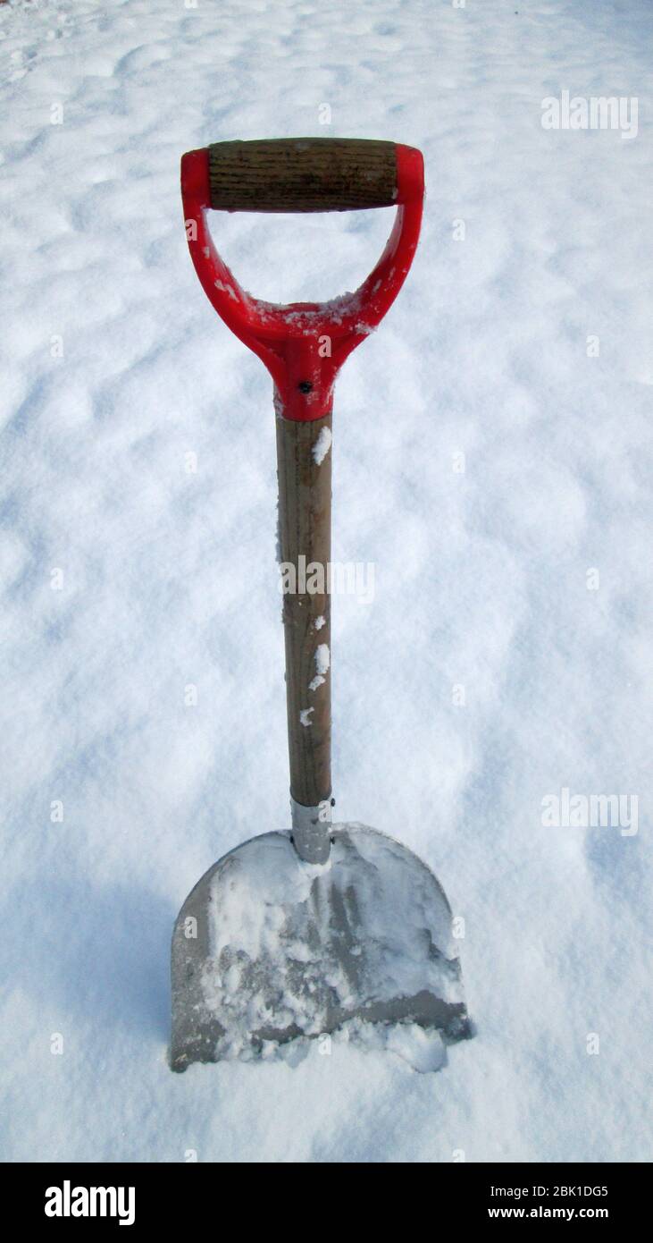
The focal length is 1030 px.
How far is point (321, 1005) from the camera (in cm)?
91.6
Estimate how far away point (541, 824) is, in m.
1.078
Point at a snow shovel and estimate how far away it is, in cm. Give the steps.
Position in the image: (312, 876)
Edges: (305, 138), (312, 1033)
Size in the image = √((312 − 305)² + (1033 − 138)²) = 895 px
Real size ≈ 79.3 cm
Distance from the camera = focal length × real size / size in the image = 1030 × 79.3 / 895 = 91.3 cm
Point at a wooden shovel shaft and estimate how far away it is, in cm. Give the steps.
Position in the image: (306, 601)
Edges: (299, 421), (311, 806)
Size in the image = √((311 − 299)² + (806 − 421)²) = 385 px
Real size ≈ 29.3 cm
Distance from the camera = focal length × real size / size in the image = 1030 × 29.3 / 385 = 78.4 cm
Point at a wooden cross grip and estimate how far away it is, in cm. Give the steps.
Position in the image: (303, 175)
Edges: (209, 175), (395, 173)
Size in the image = √((395 − 209)² + (175 − 173)²) = 186 px
Real size ≈ 11.5 cm
Distance from the camera = focal length × real size / size in the image = 1030 × 11.5 / 186 = 63.7 cm
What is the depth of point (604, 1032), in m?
0.933
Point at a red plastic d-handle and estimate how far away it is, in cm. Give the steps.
Position in the image: (303, 325)
Edges: (219, 312), (407, 270)
Size in the image = √((407 − 219)² + (312 − 270)²) = 193 px
Real size ≈ 12.8 cm
Distance from the camera = focal length × real size / size in the image = 1030 × 12.8 / 193 = 68.3 cm
